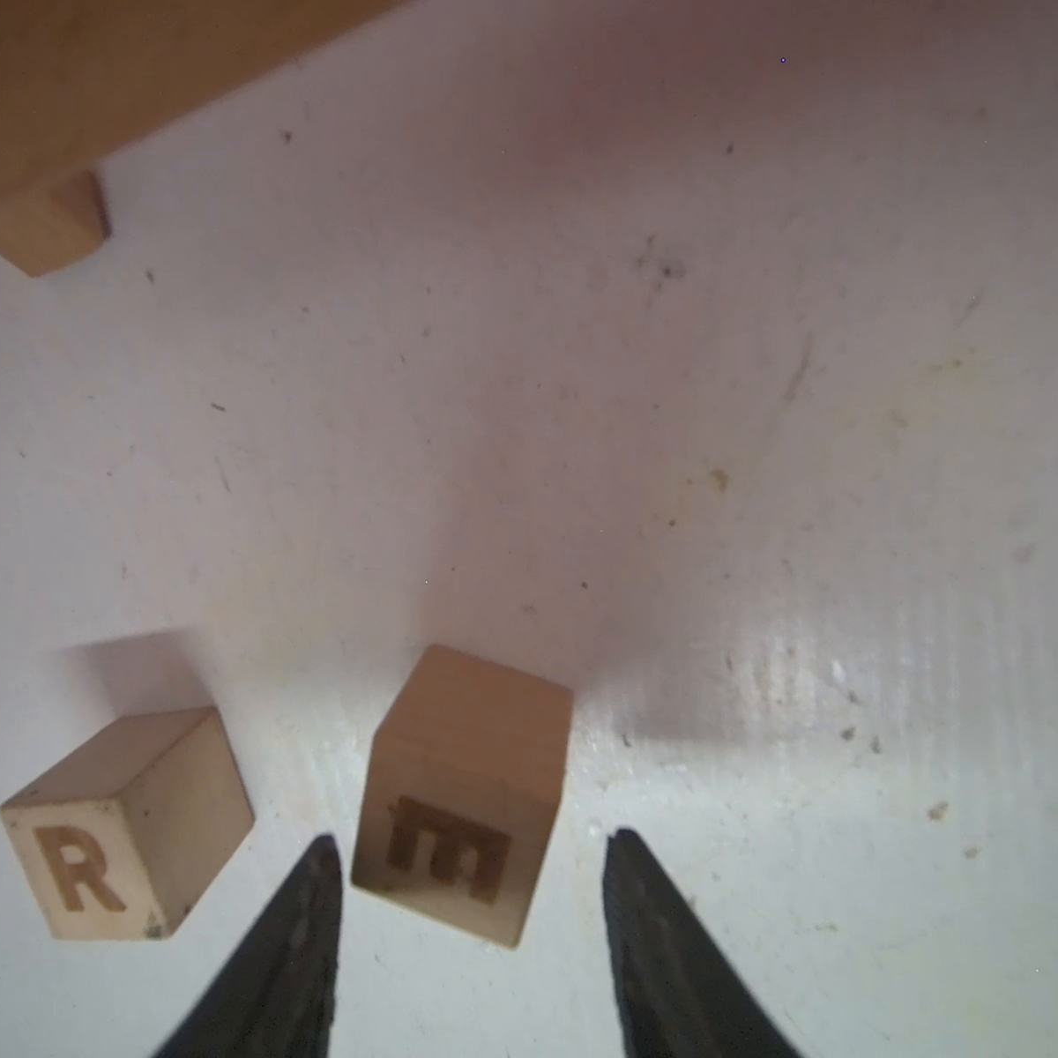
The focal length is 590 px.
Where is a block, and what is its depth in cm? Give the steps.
Pixel: (470, 740)
Endpoints: (368, 766), (554, 819)
Apparent span = √((554 - 368)² + (819 - 766)²) = 193 px
Real span ≈ 3.1 cm
Depth = focal length · real span / apparent span = 590 · 3.1 / 193 = 9.5 cm
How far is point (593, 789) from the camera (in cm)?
12.2
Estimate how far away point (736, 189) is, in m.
0.090
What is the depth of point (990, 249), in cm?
8.5
